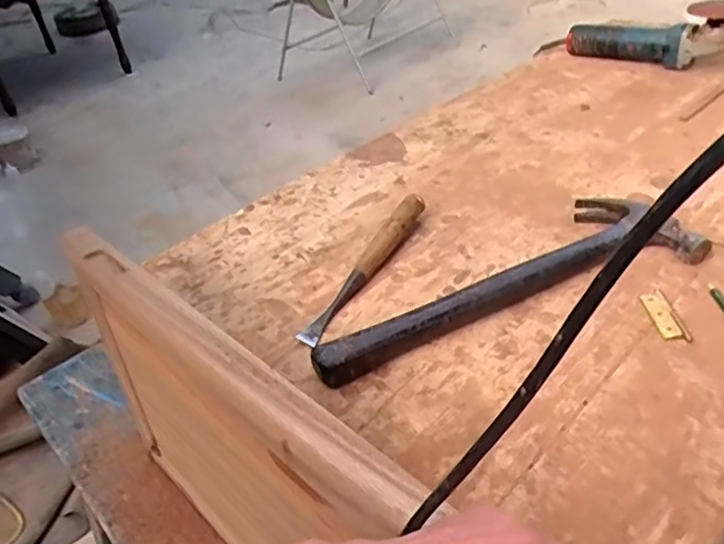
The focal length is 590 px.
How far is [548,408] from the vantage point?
488 mm

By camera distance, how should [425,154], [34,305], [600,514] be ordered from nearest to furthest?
[600,514] < [425,154] < [34,305]

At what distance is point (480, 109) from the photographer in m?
1.006

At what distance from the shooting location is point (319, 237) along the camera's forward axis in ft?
2.404

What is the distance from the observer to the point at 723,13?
36.70 inches

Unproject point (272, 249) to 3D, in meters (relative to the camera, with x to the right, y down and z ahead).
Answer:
(-0.109, -0.027, 0.719)

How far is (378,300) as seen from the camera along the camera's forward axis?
2.021ft

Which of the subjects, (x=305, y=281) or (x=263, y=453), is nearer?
(x=263, y=453)

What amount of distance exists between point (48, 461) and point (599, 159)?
1.288 metres

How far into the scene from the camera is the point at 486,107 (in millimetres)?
1013

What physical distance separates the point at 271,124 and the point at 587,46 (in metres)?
1.948

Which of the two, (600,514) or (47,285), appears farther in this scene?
(47,285)

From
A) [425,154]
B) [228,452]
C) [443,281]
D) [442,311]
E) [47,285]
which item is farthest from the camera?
[47,285]

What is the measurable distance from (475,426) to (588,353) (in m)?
0.132

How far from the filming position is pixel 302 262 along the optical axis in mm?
686

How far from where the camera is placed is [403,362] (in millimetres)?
542

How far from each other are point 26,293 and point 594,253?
67.31 inches

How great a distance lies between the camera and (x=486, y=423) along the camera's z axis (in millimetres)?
482

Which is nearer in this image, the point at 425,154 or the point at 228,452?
the point at 228,452

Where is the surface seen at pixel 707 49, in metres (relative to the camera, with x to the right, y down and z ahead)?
(0.575, -0.369, 0.987)

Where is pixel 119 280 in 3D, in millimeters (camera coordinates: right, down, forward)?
(-215, 7, 525)

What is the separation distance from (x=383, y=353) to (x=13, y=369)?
133.9 cm

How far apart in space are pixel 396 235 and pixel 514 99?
475mm
